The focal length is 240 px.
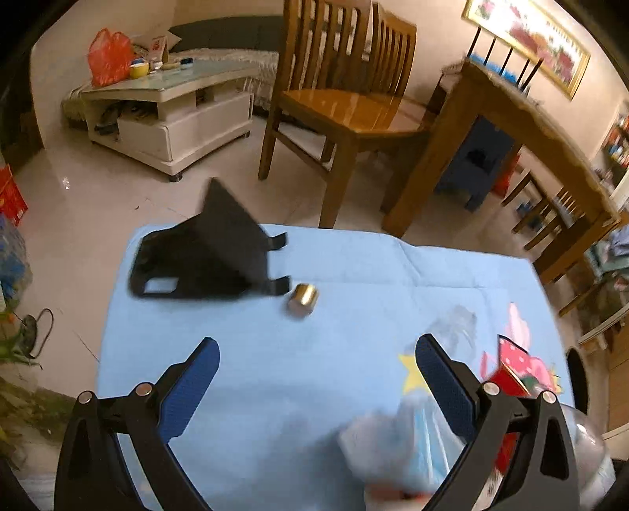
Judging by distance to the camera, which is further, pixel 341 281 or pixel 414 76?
pixel 414 76

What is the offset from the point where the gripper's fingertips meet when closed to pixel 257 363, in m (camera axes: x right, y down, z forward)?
(-0.042, 0.032, 0.031)

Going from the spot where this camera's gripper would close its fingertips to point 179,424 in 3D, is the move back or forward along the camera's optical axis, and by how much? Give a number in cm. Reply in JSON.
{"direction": "back", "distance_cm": 6.7}

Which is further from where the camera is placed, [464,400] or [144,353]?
[144,353]

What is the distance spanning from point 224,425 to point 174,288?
0.115 metres

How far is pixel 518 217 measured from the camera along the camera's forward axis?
1527 millimetres

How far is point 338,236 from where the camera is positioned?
246mm

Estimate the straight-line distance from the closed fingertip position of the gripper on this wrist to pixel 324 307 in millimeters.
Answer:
68

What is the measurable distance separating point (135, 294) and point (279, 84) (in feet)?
2.631

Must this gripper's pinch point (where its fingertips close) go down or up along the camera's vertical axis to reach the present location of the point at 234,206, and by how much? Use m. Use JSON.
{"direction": "up", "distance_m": 0.084}

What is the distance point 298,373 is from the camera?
0.164 meters

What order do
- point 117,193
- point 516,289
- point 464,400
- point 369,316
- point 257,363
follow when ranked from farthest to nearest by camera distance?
point 117,193, point 516,289, point 369,316, point 257,363, point 464,400

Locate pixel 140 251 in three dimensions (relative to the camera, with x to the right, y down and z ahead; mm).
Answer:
(-157, -18, 174)

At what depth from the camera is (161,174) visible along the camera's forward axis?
35.12 inches

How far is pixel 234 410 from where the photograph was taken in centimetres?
13.8

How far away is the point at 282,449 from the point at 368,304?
0.455 ft

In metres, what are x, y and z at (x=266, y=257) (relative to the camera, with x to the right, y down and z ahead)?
(-0.043, -0.012, 0.205)

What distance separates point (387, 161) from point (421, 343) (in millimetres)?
1462

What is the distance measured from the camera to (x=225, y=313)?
17.7 centimetres

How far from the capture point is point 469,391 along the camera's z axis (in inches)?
2.47

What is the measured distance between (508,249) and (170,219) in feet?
5.989

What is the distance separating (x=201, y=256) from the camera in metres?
0.185

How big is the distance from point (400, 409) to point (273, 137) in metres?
0.932

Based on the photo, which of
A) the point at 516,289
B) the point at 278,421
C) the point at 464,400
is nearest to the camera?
the point at 464,400

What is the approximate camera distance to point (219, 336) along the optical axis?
0.166 metres

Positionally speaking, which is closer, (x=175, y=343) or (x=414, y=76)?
(x=175, y=343)

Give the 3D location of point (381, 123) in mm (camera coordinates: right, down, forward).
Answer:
(195, -437, 597)
